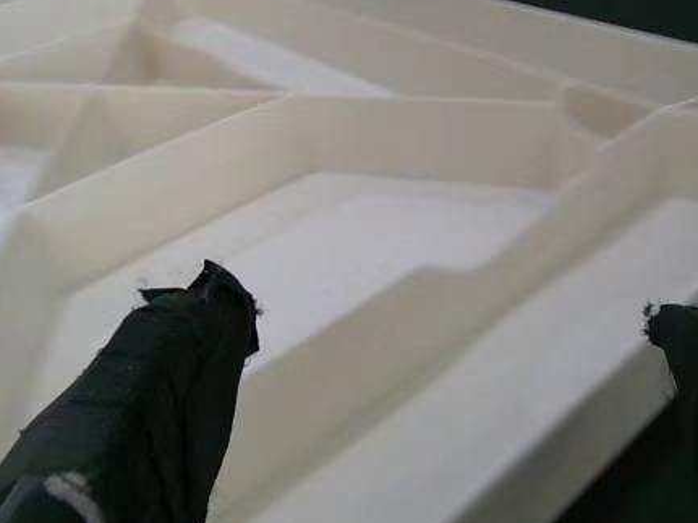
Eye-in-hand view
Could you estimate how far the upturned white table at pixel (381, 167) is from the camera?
25.1cm
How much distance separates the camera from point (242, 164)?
25.1cm
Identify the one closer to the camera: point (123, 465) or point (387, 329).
point (123, 465)
